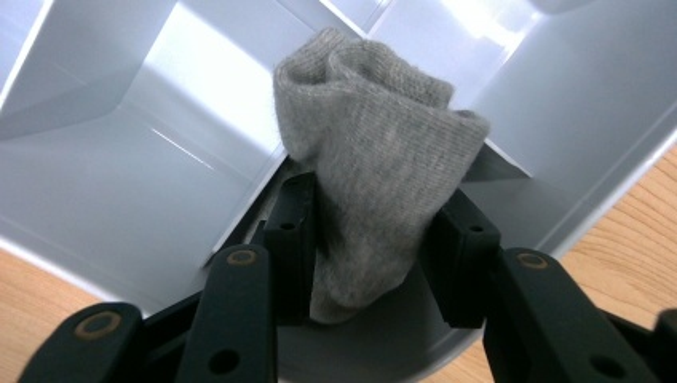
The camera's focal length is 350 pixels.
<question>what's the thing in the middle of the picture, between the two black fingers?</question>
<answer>it's a soft grey knitted item that looks like a folded sock.</answer>
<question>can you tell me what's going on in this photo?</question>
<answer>a black gripper is holding a bundled grey knitted item over a grey plastic container with dividers, which sits on a light wood-grain surface.</answer>
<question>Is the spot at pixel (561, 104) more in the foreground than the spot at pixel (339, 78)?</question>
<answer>no</answer>
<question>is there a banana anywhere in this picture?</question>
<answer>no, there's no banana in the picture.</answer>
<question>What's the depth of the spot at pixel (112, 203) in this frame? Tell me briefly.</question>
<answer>Depth: 3.8 inches.</answer>
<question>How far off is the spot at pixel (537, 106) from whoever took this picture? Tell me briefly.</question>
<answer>4.5 inches from the camera.</answer>
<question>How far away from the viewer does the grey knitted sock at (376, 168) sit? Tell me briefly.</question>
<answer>Roughly 3.0 inches.</answer>
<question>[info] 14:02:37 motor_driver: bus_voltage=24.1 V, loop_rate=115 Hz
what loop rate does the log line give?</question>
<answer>the loop rate is 115 Hz.</answer>
